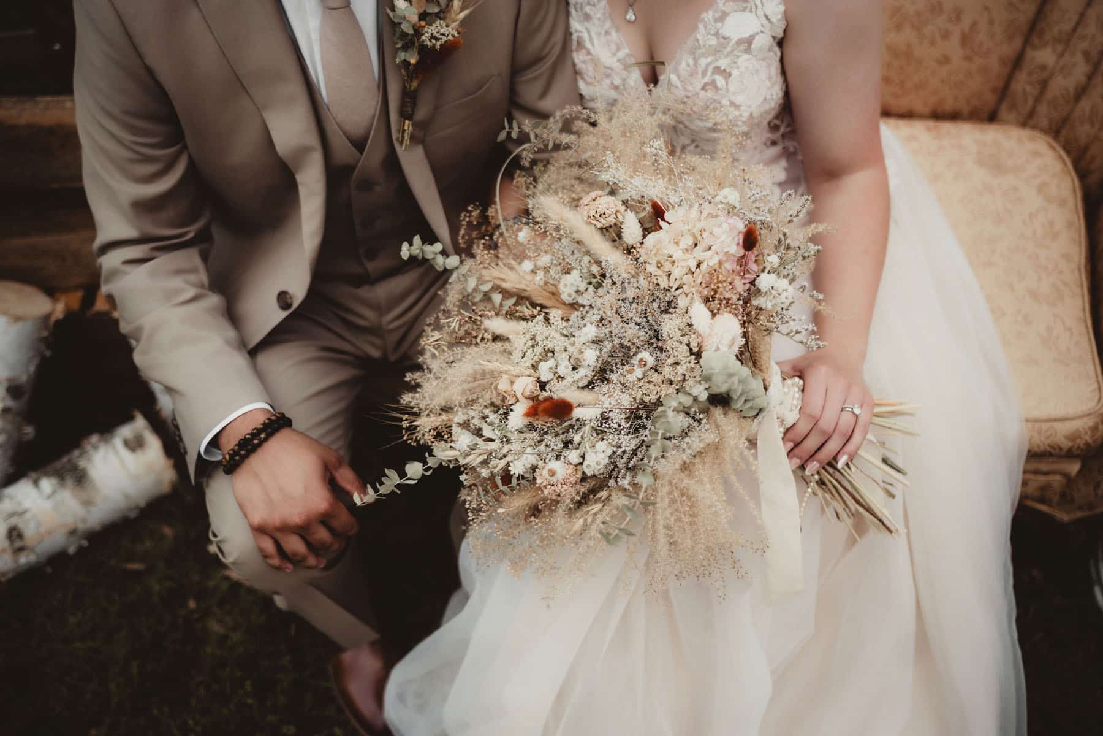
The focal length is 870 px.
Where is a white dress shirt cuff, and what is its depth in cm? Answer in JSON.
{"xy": [214, 433], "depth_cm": 84.9}
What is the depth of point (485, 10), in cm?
85.7
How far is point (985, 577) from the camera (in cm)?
79.9
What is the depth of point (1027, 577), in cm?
115.5
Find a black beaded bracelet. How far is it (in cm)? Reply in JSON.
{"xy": [253, 441], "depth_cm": 83.1}
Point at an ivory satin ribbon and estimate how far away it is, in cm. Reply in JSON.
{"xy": [777, 509], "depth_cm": 68.4}
